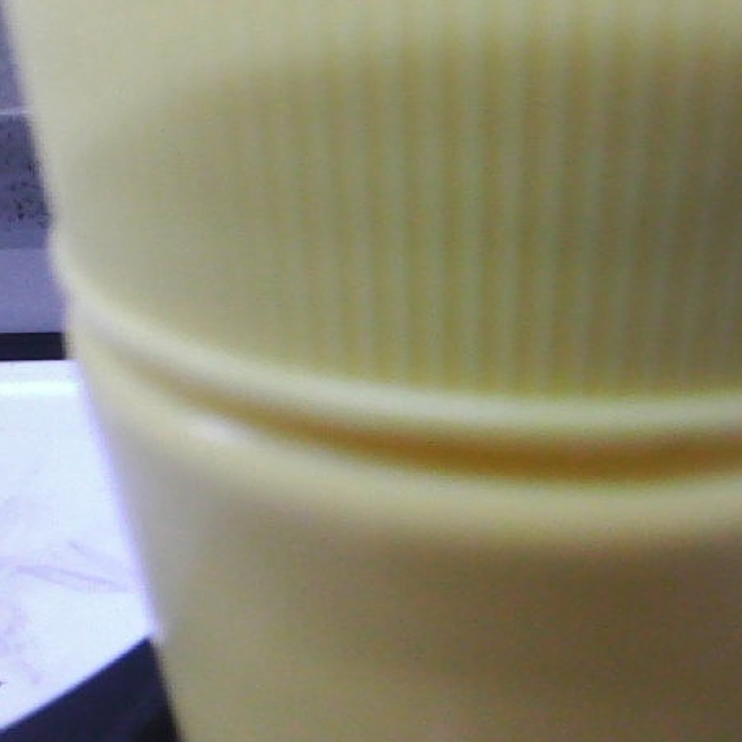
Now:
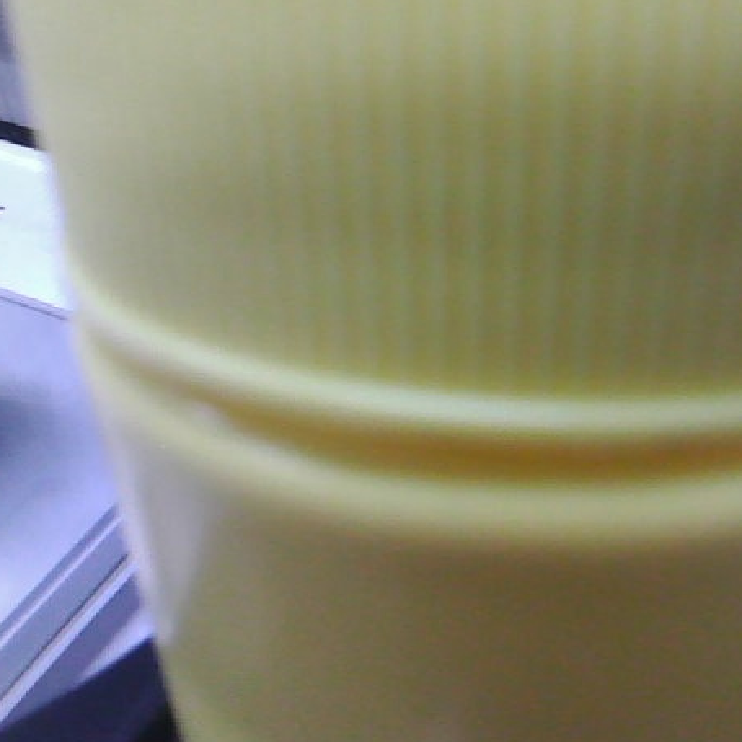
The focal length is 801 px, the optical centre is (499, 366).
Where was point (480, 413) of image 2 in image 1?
moved
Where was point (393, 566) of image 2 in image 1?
moved
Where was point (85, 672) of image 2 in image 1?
out of view
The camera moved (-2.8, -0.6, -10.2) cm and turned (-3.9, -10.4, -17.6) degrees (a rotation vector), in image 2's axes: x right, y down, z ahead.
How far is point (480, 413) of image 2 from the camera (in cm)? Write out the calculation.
In image 1: it moved, so can't triangulate
Depth ≈ 7.7 cm
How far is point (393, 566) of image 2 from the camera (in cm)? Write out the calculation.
In image 1: it moved, so can't triangulate
Depth ≈ 6.6 cm
